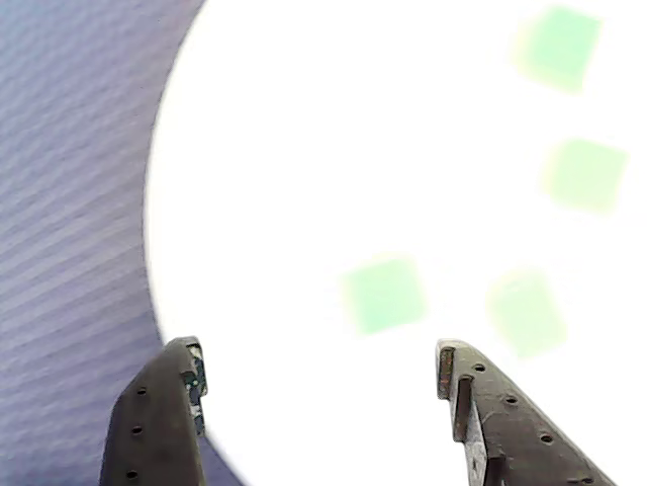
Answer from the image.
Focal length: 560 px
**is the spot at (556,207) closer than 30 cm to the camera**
yes

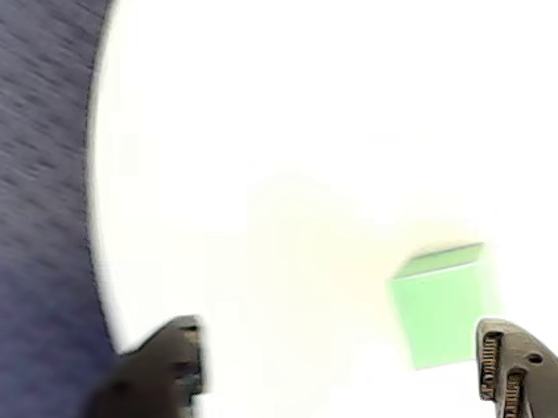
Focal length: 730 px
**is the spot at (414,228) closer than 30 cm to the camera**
yes

